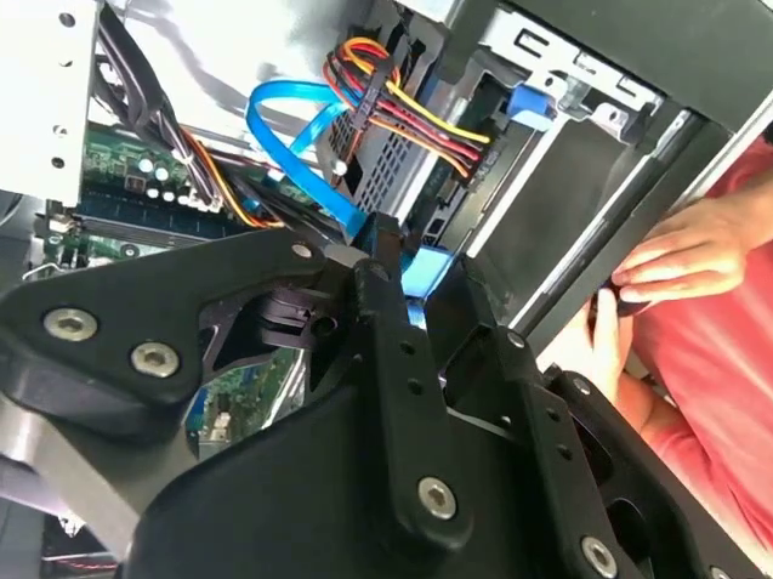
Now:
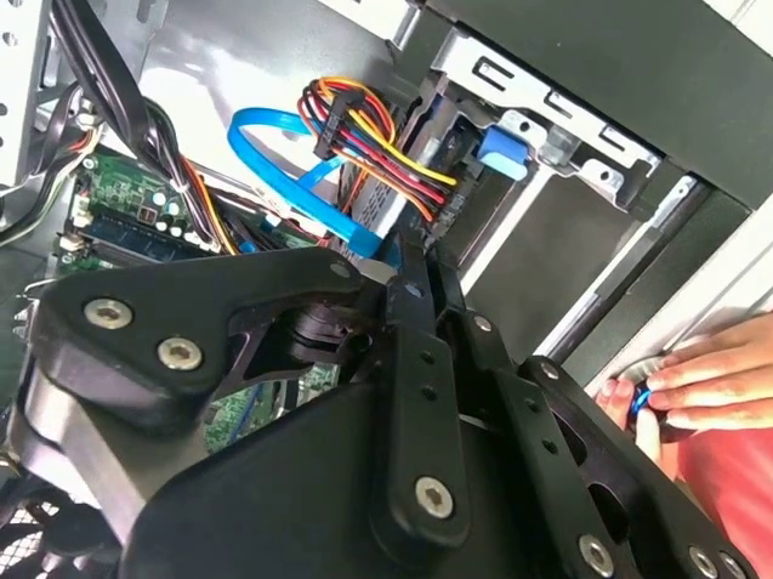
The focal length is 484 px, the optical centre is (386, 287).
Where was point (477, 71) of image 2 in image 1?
[518, 42]
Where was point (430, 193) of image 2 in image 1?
[464, 151]
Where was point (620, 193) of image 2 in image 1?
[625, 130]
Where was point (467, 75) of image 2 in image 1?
[509, 47]
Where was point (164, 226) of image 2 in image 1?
[156, 192]
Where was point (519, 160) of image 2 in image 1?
[542, 112]
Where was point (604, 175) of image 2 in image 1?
[613, 115]
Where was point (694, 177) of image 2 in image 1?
[689, 111]
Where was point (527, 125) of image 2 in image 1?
[551, 80]
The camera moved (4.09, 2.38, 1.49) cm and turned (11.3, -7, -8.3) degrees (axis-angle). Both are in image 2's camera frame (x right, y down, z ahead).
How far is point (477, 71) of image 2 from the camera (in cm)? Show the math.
Match in image 1: (518, 42)
Lens distortion: small
Corrected for the turn = (518, 42) rotated by (-11.3, 7, 8.3) degrees = (599, 169)
Parallax in x = 599 − 477 = 122 px
Pixels from centre = 599 − 386 = 213 px
Depth = (focal length × move right − pixels from centre × move ahead) / parallax = (484 × 4.09 − 213 × 1.49) / 122 = (1979.56 − 317.37) / 122 = 1662.19 / 122 = 13.6 cm
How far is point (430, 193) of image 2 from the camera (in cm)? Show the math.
Match in image 1: (464, 151)
Lens distortion: small
Corrected for the turn = (464, 151) rotated by (-11.3, 7, 8.3) degrees = (535, 264)
Parallax in x = 535 − 430 = 105 px
Pixels from centre = 535 − 386 = 149 px
Depth = (focal length × move right − pixels from centre × move ahead) / parallax = (484 × 4.09 − 149 × 1.49) / 105 = (1979.56 − 222.01) / 105 = 1757.55 / 105 = 16.7 cm
